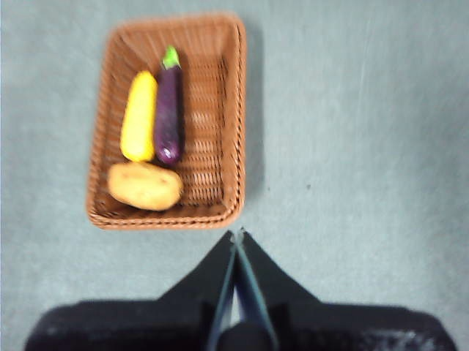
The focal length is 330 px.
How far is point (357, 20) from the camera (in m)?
0.487
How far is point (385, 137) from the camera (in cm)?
44.0
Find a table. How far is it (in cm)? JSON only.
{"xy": [352, 145], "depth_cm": 44.2}
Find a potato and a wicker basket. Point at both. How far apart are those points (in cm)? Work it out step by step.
Potato: pixel (144, 186), depth ~ 38.8 cm
Wicker basket: pixel (202, 121), depth ~ 46.7 cm
Difference across the image ~ 10.7 cm
Depth difference = 46.7 - 38.8 = 7.9 cm
Distance = sqrt(difference across the image**2 + depth difference**2) = sqrt(10.7**2 + 7.9**2) = 13.3 cm
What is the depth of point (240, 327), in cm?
9.0
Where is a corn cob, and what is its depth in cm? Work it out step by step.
Position in the image: (138, 115)
Edge pixels: (123, 115), (154, 116)
Size in pixels = sqrt((154 - 123)**2 + (116 - 115)**2) = 31 px
True size ~ 4.2 cm
Depth = focal length * true size / size in pixels = 330 * 4.2 / 31 = 44.7 cm
